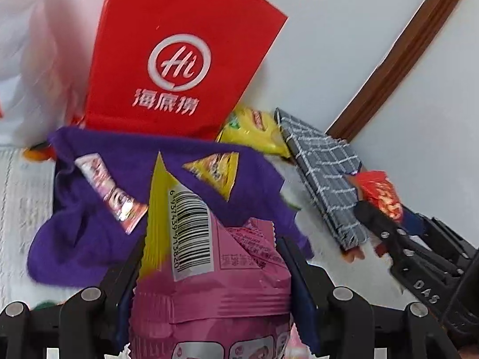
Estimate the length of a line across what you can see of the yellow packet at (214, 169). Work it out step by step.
Real span ≈ 5.8 cm
Edge pixels: (205, 182), (228, 152)
Span in pixels = √((228 - 205)² + (182 - 152)²) = 38 px
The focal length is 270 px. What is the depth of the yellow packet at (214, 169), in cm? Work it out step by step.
Depth = focal length × real span / span in pixels = 270 × 5.8 / 38 = 41.2 cm
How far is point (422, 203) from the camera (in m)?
0.534
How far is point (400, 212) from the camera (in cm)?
19.3
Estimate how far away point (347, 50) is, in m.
0.544
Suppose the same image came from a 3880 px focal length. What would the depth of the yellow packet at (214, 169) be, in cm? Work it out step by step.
Depth = focal length × real span / span in pixels = 3880 × 5.8 / 38 = 592.2 cm
